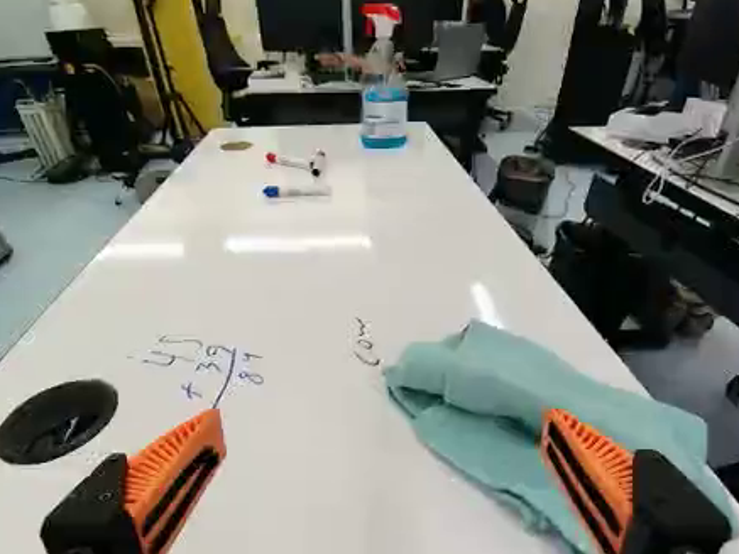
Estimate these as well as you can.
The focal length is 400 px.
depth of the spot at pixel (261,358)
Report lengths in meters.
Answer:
0.386 meters
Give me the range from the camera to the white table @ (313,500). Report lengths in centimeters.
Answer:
26.0 centimeters
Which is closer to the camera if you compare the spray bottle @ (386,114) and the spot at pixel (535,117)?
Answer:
The spray bottle @ (386,114)
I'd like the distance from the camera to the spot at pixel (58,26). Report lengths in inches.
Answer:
94.4 inches
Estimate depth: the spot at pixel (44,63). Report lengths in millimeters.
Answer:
3681 millimeters
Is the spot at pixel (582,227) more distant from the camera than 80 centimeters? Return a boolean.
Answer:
True
